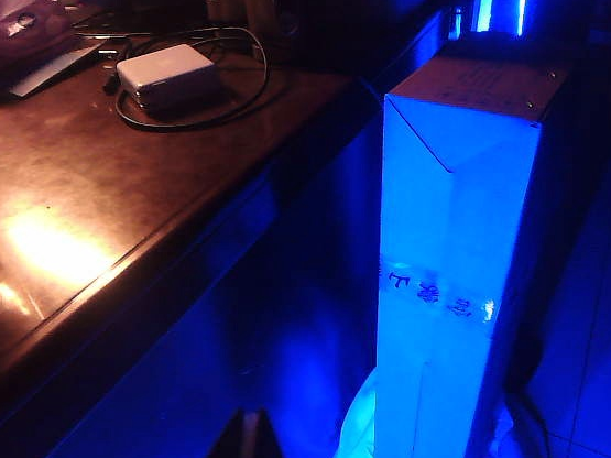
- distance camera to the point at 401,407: 23 inches
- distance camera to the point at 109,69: 23 inches
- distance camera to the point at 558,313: 50 inches
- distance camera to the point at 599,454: 38 inches
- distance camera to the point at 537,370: 45 inches
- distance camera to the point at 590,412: 41 inches
